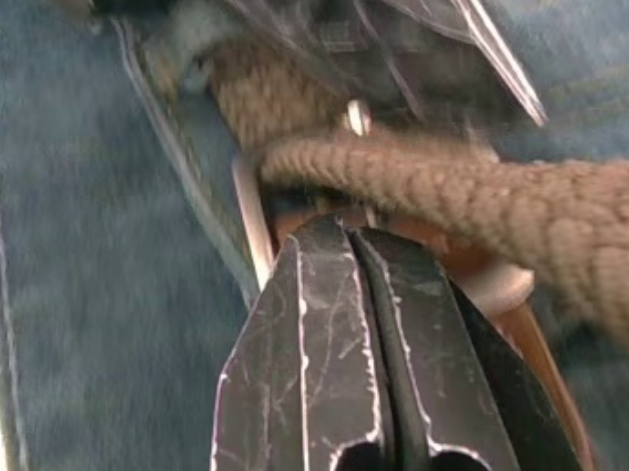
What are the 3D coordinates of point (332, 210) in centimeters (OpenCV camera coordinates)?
(0.3, -0.4, 10.4)

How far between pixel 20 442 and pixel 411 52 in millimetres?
93

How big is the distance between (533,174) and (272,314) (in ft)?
0.110

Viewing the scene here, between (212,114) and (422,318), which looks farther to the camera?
(212,114)

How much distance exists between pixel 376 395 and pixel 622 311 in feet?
0.080

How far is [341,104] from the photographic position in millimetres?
123

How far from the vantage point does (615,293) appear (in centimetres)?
6.8

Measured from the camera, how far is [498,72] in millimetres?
103

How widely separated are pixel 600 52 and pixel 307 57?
7.1 cm

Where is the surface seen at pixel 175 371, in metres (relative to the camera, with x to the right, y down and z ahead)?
(-0.025, 0.024, 0.131)

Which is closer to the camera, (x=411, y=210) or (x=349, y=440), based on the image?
(x=349, y=440)

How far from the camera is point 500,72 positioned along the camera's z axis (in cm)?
10.3

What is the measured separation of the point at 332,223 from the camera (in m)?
0.094

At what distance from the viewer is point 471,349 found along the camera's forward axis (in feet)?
0.229

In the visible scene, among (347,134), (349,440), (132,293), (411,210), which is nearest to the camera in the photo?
(349,440)

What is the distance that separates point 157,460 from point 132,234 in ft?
0.147

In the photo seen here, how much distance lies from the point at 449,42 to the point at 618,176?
0.037 meters

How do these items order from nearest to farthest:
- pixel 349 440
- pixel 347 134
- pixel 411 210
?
pixel 349 440, pixel 411 210, pixel 347 134

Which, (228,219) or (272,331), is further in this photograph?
(228,219)

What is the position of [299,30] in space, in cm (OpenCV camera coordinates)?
(-0.2, -3.3, 11.5)

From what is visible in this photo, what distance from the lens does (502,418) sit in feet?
0.212

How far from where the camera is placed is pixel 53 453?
126mm

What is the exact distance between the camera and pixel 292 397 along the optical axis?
0.205 ft
